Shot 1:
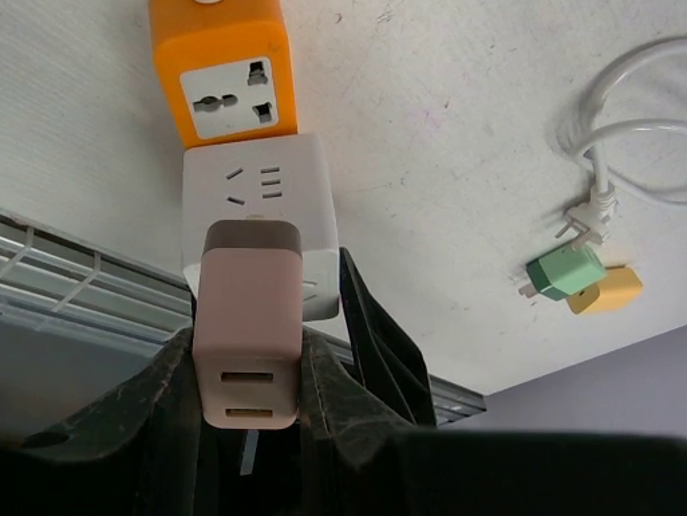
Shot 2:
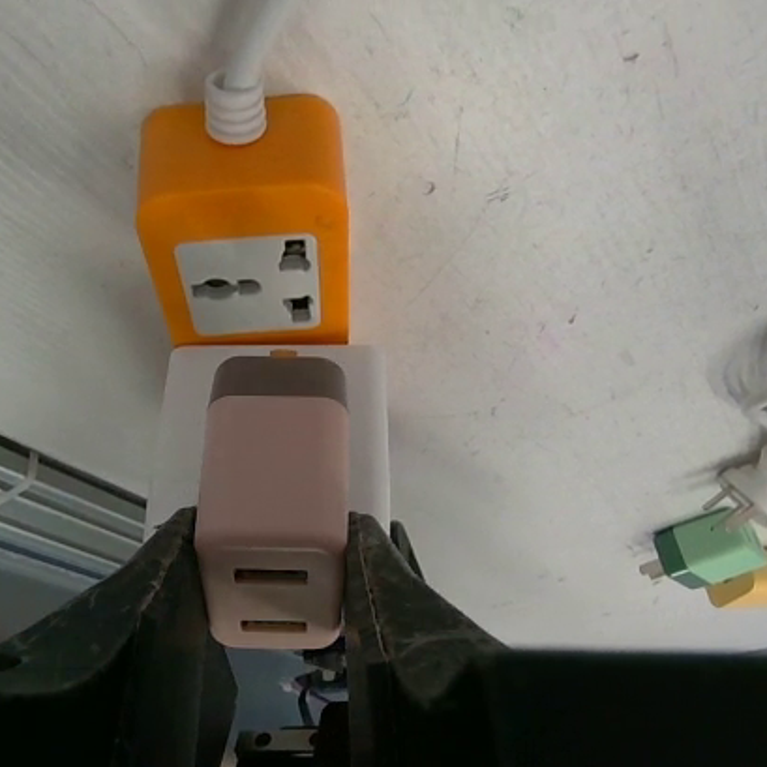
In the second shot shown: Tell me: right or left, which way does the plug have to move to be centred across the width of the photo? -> left
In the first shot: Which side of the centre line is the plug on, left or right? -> left
